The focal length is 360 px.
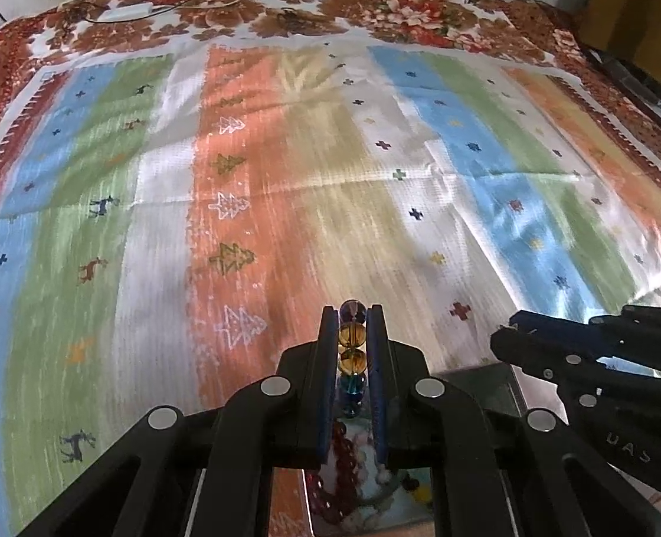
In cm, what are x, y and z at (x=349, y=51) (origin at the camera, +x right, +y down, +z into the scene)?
(3.3, -41.0, 60.1)

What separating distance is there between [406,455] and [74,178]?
453mm

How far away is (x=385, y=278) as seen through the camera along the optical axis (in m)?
0.328

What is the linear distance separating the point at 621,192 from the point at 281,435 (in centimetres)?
67.2

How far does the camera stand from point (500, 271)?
34.4 centimetres

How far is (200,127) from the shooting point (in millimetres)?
424

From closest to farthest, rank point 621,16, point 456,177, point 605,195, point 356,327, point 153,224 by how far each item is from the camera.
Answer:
point 356,327, point 153,224, point 456,177, point 605,195, point 621,16

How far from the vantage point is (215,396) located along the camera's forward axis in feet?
0.809

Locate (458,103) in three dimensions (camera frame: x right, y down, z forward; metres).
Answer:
(0.214, -0.274, 0.536)

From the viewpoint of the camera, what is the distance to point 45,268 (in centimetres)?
28.0

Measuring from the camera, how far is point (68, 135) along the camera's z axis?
39.3 centimetres

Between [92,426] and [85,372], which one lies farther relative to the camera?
[85,372]

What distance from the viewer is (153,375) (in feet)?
0.803

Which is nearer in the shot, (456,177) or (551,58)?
(456,177)

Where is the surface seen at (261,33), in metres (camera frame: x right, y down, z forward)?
(-0.148, -0.472, 0.618)

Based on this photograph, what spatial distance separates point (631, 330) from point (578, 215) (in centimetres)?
36.4

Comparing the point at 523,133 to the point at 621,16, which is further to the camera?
the point at 621,16

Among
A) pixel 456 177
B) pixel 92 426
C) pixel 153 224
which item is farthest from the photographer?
pixel 456 177

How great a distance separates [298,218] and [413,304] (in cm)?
14.0

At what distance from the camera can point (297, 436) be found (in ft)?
0.238

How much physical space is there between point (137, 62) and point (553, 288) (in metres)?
0.743

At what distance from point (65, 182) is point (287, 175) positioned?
279 mm

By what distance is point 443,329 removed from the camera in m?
0.303
